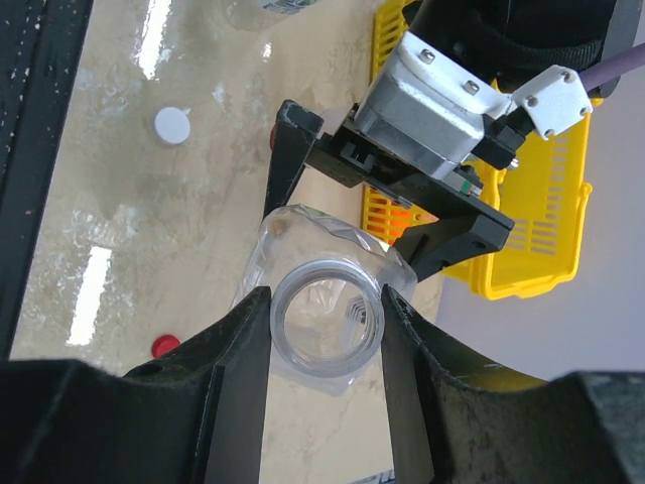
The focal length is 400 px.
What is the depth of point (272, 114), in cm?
52.0
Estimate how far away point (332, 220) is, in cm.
18.1
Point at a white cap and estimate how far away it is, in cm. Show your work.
Position in the image: (171, 120)
Opposite edges: (172, 107), (172, 144)
Size in the image = 144 - 107 = 37 px
Actual size ~ 4.0 cm
Depth = focal length * actual size / size in the image = 400 * 4.0 / 37 = 43.2 cm
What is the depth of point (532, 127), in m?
0.142
